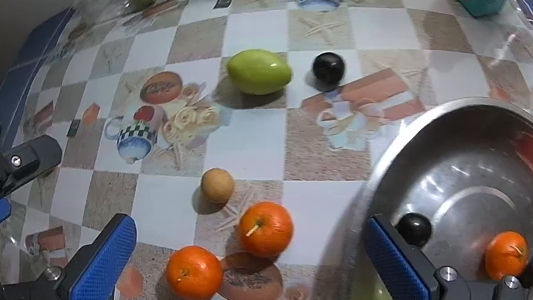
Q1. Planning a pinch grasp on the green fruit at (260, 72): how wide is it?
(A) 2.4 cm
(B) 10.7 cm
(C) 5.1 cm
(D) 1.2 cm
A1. (C)

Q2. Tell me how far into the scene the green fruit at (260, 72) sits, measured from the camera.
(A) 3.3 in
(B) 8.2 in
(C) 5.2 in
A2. (B)

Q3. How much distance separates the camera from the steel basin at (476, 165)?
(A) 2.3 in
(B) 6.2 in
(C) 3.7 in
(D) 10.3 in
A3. (B)

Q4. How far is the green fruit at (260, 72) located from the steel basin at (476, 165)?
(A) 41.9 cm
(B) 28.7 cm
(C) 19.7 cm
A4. (C)

